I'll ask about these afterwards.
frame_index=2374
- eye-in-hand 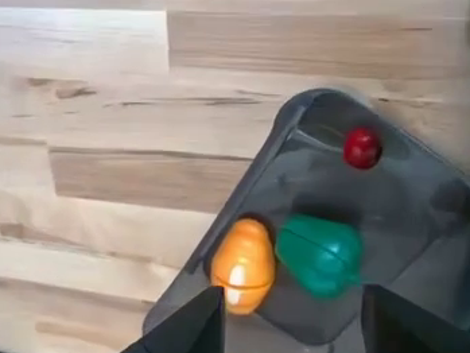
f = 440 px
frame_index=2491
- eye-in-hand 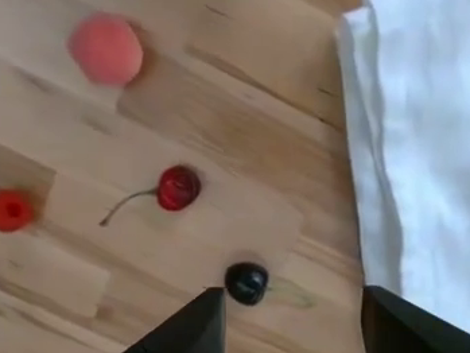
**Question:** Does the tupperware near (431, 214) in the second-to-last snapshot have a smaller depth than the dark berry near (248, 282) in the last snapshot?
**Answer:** No

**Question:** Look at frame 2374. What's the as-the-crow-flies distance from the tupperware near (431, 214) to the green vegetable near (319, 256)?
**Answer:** About 8 centimetres

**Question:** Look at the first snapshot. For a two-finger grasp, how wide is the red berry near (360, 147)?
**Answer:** About 2 centimetres

